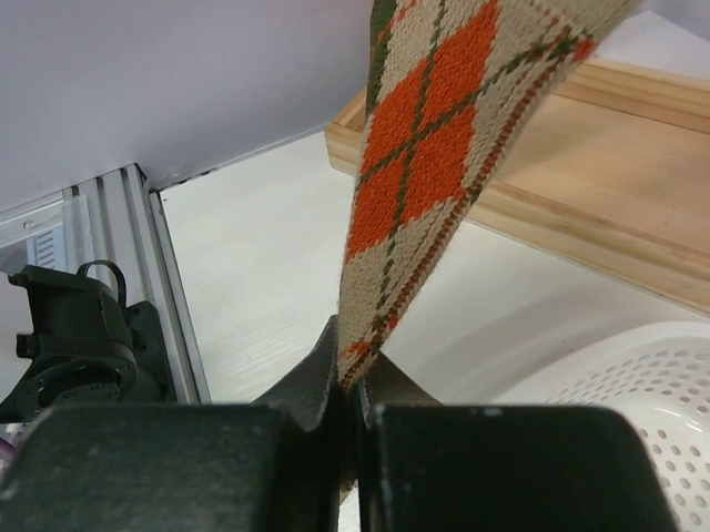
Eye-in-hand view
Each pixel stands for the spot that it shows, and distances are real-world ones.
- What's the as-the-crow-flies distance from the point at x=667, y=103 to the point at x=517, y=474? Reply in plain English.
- The Euclidean distance from the point at x=667, y=103 to the point at x=517, y=474 measures 22.2 inches.
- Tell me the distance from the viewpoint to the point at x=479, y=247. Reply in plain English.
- The camera is separated from the point at x=479, y=247 by 16.3 inches.
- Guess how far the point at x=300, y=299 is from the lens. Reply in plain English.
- The estimated depth of the point at x=300, y=299 from the camera is 15.8 inches.
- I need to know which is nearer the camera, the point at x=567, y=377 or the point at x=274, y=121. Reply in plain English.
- When the point at x=567, y=377 and the point at x=274, y=121 are compared by distance to the camera, the closer is the point at x=567, y=377.
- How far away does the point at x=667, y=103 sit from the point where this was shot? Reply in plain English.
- Along the camera's viewing axis, the point at x=667, y=103 is 17.9 inches out.
